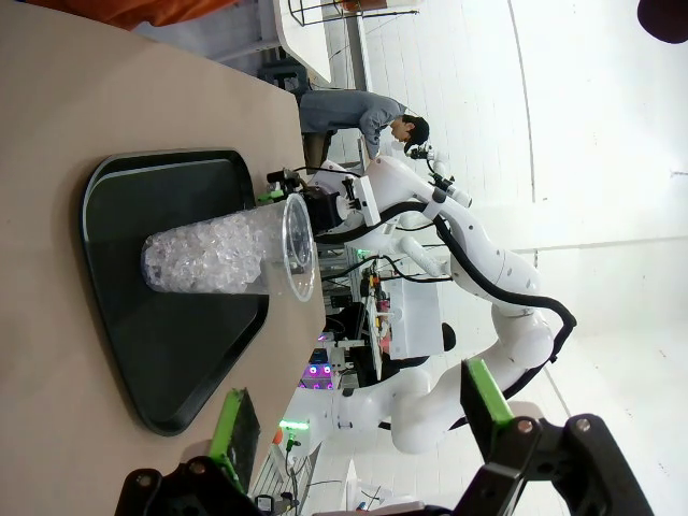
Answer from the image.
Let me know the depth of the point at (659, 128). Approximately 3.24 meters.
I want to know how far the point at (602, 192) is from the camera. Approximately 3.65 meters.
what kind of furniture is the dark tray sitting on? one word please table
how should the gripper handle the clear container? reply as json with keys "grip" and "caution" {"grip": "gentle, around the sides", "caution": "keep it upright so the contents don't spill"}
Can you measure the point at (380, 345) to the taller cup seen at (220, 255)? Approximately 2.55 meters.
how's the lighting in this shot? bright, with a washed-out white background
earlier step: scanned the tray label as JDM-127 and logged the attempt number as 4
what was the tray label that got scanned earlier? the tray label was scanned as JDM-127.
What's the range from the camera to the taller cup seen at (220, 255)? Approximately 0.30 meters.
